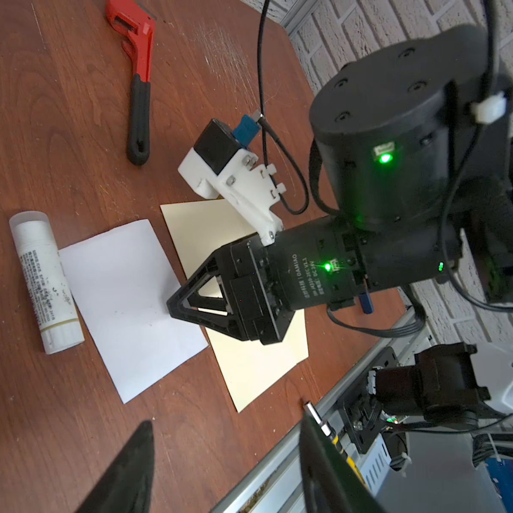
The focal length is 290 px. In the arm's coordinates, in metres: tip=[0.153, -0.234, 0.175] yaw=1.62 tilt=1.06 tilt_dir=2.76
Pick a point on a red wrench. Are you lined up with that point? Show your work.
Red wrench: pixel (129, 20)
Going straight down, the gripper lands at: (90, 427)
Error right in the picture ≈ -0.041 m, after correcting for the viewing angle (in raw pixels, the point is right of the landing spot)
Error up in the picture ≈ 0.413 m
Picture right, in the arm's axes = (cos(yaw), sin(yaw)) = (cos(1.62), sin(1.62)) = (-0.049, 0.999)
Picture up, in the arm's axes = (-sin(yaw), cos(yaw)) = (-0.999, -0.049)
Move = error right × picture right + error up × picture up = -0.041 × (-0.049, 0.999) + 0.413 × (-0.999, -0.049) = (-0.411, -0.061) m
Target = tip + move = (0.153, -0.234) + (-0.411, -0.061) = (-0.258, -0.295) m
Length of the move = √((-0.411)² + (-0.061)²) = 0.416 m
Lined up (within 0.02 m)? 0.416 ≥ 0.02, so no
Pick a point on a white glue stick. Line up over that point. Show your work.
White glue stick: pixel (55, 311)
Going straight down, the gripper lands at: (90, 427)
Error right in the picture ≈ -0.043 m
Error up in the picture ≈ 0.069 m
Picture right, in the arm's axes = (cos(yaw), sin(yaw)) = (cos(1.62), sin(1.62)) = (-0.049, 0.999)
Picture up, in the arm's axes = (-sin(yaw), cos(yaw)) = (-0.999, -0.049)
Move = error right × picture right + error up × picture up = -0.043 × (-0.049, 0.999) + 0.069 × (-0.999, -0.049) = (-0.067, -0.046) m
Target = tip + move = (0.153, -0.234) + (-0.067, -0.046) = (0.086, -0.280) m
Length of the move = √((-0.067)² + (-0.046)²) = 0.081 m
Lined up to begin with (within 0.02 m)? 0.081 ≥ 0.02, so no
